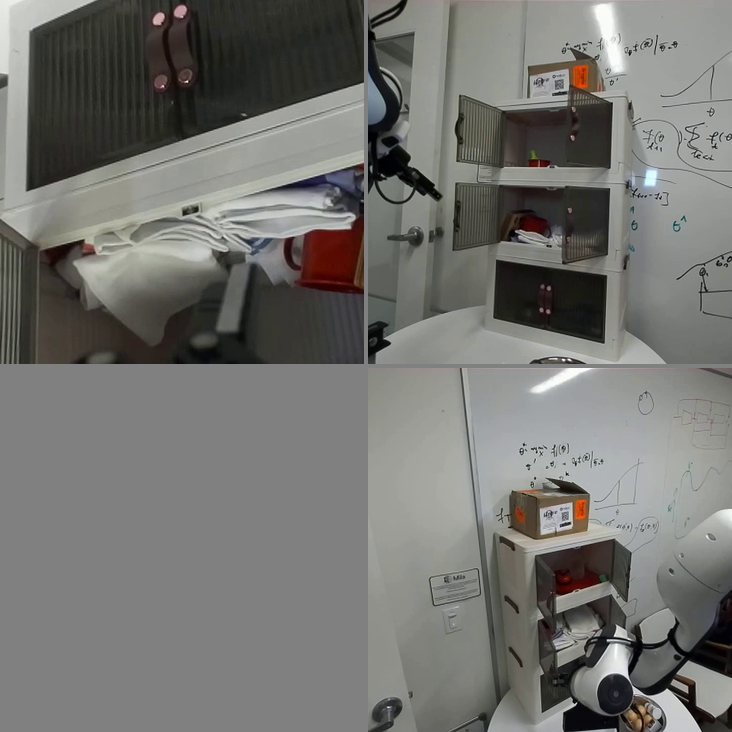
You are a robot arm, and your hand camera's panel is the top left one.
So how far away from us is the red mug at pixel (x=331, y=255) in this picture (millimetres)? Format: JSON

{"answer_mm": 500}

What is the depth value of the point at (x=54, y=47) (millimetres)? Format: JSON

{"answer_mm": 692}

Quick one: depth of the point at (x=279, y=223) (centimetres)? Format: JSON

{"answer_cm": 51.0}

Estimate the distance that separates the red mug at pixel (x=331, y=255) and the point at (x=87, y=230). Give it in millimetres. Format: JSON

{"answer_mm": 238}

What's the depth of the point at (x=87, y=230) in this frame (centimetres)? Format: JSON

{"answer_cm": 58.4}

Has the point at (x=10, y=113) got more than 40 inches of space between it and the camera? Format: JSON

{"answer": false}

